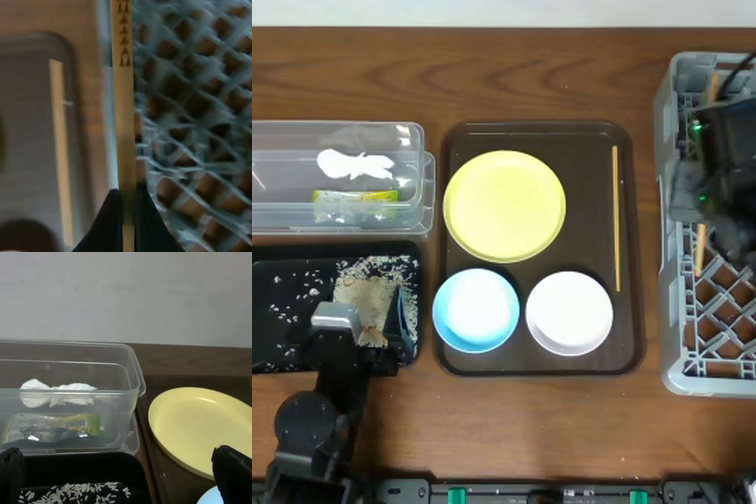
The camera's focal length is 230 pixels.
Prompt: How far must I push the gripper forward so the fingertips line up with the white paper scrap @ (x=56, y=394)?
Response: 143 mm

Prompt: Is the target, the pale-yellow plate @ (x=213, y=426), left or right of where the fingers are?
Response: right

Prompt: the snack wrapper @ (x=52, y=426) less than 100 mm from the end effector fingertips
(Y/N)
Response: N

Prompt: Which way should I jog the tool to line it up with the white paper scrap @ (x=56, y=394), left or right?
Response: left

